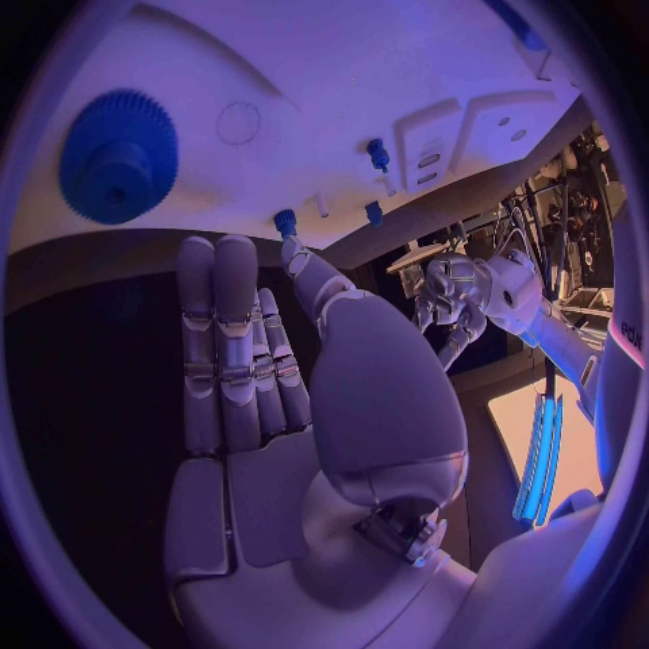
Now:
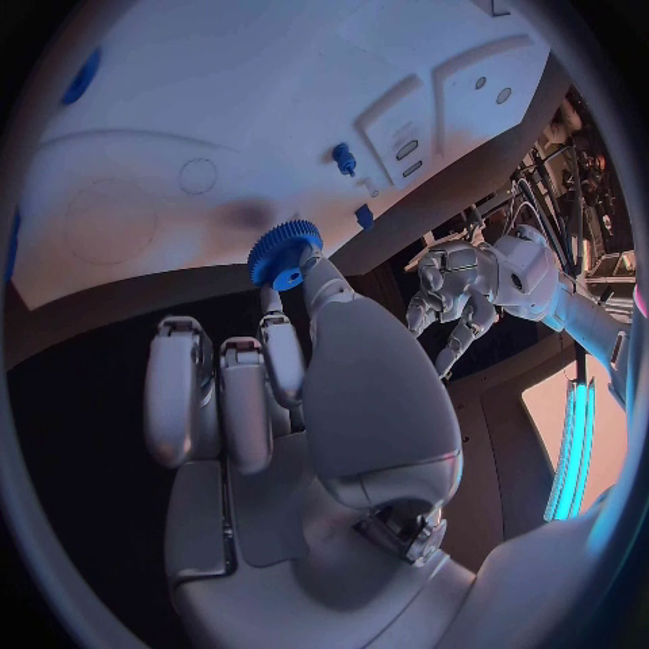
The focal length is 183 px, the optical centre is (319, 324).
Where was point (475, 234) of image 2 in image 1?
[457, 248]
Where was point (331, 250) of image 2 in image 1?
[331, 240]
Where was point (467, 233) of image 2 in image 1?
[449, 245]
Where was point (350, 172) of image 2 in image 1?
[383, 167]
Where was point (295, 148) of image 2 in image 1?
[340, 129]
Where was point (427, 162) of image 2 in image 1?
[441, 176]
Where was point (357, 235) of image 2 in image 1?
[360, 229]
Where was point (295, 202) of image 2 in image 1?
[319, 183]
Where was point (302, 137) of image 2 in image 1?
[350, 120]
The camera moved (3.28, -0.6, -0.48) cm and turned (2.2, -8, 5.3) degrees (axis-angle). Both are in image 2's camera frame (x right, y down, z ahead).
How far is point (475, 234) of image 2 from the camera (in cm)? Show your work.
Match in image 1: (457, 248)
Lens distortion: too large to triangulate
Estimated depth: about 103.8 cm
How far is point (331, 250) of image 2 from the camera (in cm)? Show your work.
Match in image 1: (331, 240)
Lens distortion: too large to triangulate
Estimated depth: about 30.3 cm
